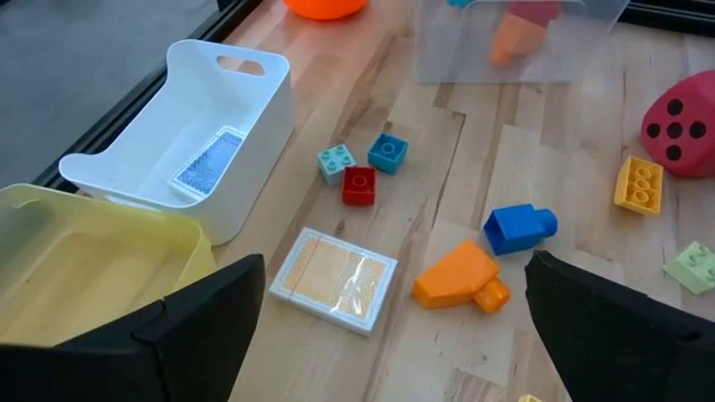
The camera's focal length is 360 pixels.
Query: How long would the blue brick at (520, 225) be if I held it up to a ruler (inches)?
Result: Roughly 2.5 inches
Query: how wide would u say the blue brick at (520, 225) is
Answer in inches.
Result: Roughly 1.6 inches
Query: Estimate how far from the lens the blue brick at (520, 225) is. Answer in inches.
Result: Roughly 12.5 inches
